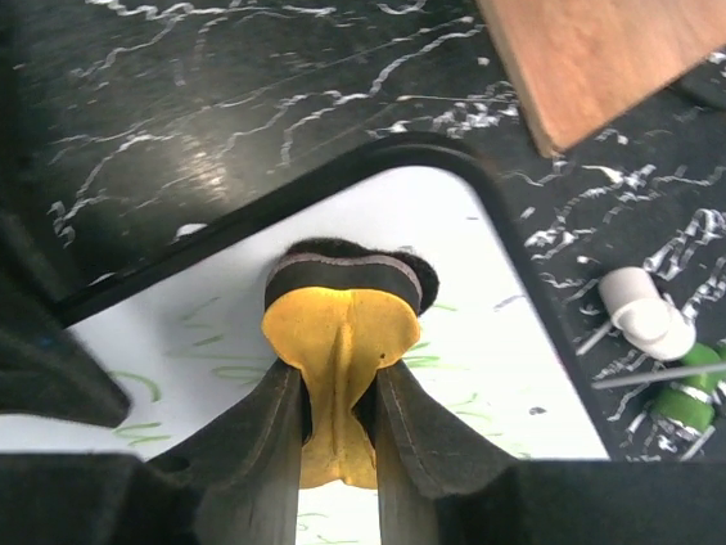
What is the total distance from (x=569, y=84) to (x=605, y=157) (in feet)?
0.213

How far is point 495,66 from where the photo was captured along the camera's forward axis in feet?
1.184

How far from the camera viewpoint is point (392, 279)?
0.402 feet

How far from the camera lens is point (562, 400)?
174 millimetres

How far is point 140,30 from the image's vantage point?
0.282 meters

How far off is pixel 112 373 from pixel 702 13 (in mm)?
452

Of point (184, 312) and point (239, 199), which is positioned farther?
point (239, 199)

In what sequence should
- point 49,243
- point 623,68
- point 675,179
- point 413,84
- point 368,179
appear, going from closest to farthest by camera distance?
point 368,179 → point 49,243 → point 413,84 → point 623,68 → point 675,179

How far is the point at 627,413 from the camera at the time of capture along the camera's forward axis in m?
0.437

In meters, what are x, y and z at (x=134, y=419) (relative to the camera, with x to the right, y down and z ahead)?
(-0.075, 0.048, 0.178)

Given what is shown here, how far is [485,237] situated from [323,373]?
0.157 feet

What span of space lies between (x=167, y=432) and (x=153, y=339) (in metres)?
0.051

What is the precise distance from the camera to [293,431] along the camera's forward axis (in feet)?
0.285

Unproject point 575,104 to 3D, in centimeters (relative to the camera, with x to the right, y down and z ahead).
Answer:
(13.9, -11.0, 37.2)

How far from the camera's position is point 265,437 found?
0.084 meters

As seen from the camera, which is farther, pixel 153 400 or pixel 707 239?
pixel 707 239

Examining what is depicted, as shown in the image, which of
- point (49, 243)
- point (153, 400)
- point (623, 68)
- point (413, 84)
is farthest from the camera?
point (623, 68)

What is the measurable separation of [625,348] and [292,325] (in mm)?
379

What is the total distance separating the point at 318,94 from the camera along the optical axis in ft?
1.049

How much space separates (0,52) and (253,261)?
0.217 ft

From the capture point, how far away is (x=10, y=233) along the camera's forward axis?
12.6 centimetres

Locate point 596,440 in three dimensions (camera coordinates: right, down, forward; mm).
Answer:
(80, 57, 190)

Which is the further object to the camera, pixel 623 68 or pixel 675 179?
pixel 675 179
